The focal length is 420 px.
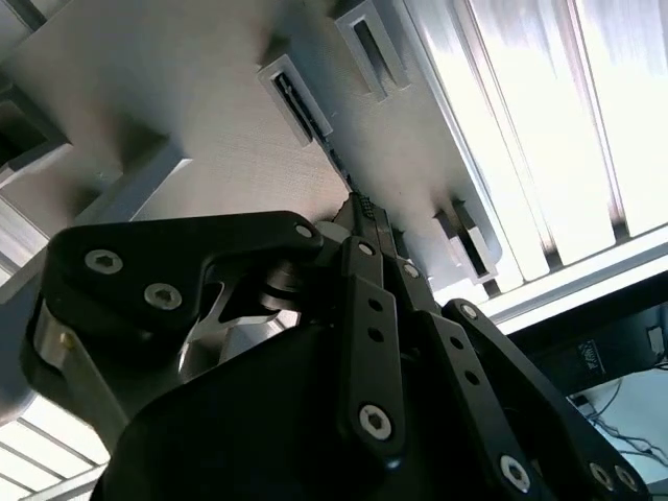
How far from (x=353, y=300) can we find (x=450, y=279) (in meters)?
0.165

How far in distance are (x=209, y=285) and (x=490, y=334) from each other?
0.076 metres

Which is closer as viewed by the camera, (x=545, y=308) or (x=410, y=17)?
(x=410, y=17)

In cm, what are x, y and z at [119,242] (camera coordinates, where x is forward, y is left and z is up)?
(8.3, 4.3, 0.1)

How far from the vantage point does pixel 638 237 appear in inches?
9.39

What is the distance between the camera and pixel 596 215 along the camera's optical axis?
230mm

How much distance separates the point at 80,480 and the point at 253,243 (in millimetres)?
399

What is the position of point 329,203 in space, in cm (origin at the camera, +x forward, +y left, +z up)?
(21.6, 0.2, 2.3)

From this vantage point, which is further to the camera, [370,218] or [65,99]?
[65,99]

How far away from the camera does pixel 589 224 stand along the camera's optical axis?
0.233m

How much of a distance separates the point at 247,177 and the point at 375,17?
9.5 cm

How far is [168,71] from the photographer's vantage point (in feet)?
0.590

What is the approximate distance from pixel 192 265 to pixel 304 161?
0.415 ft

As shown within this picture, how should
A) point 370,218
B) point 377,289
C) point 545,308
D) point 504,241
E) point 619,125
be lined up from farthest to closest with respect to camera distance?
point 545,308
point 504,241
point 619,125
point 370,218
point 377,289

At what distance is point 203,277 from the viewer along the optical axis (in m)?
0.085

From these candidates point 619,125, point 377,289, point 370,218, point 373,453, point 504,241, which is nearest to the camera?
point 373,453

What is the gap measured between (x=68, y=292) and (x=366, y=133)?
0.503 feet

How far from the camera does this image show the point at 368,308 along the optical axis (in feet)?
0.306

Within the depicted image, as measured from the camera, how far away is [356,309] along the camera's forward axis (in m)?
0.090

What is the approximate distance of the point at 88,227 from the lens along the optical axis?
0.082 m

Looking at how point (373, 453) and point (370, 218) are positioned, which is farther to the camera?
point (370, 218)

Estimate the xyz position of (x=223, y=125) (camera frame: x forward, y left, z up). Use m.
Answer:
(0.193, 0.051, 0.057)

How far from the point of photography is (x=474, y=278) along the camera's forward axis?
0.702 feet
